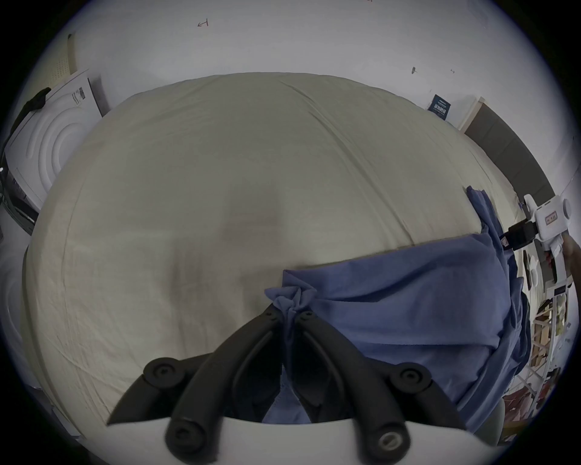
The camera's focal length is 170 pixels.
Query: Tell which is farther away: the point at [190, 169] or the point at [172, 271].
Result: The point at [190, 169].
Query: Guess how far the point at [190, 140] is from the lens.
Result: About 19.6 centimeters.
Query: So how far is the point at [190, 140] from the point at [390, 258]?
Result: About 28.9 centimeters.
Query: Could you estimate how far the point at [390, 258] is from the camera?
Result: About 14.2 centimeters.
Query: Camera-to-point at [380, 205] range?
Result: About 17.1 centimeters.
